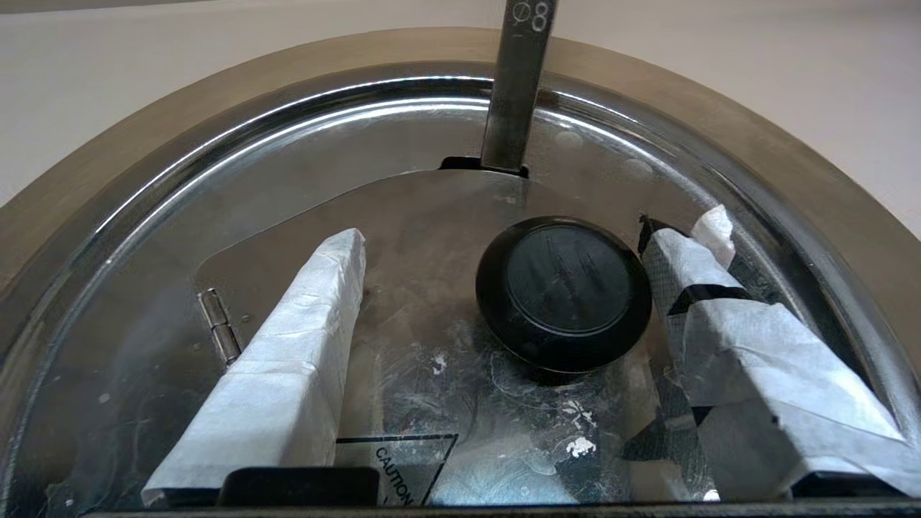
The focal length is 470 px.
width of the black knob at pixel (564,301), in cm?
4.3cm

How far away from the viewer does the black knob at pixel (564,301) sit, in cm?
11.4cm

